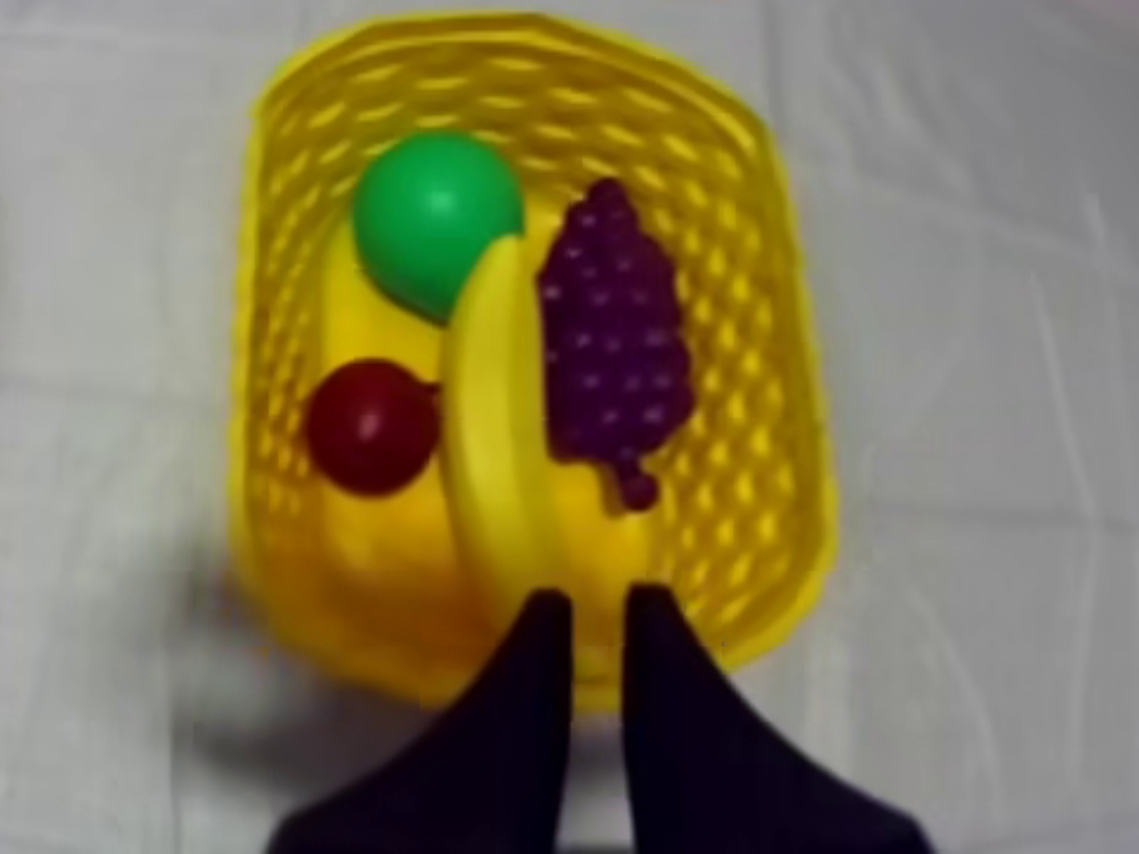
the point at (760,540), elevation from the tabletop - 6.2 centimetres
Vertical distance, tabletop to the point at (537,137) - 4.0 centimetres
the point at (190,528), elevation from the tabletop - 0.0 centimetres
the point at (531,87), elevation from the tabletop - 6.5 centimetres
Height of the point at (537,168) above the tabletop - 2.4 centimetres
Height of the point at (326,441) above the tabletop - 3.5 centimetres
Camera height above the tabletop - 33.6 centimetres
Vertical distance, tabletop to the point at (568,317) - 3.8 centimetres
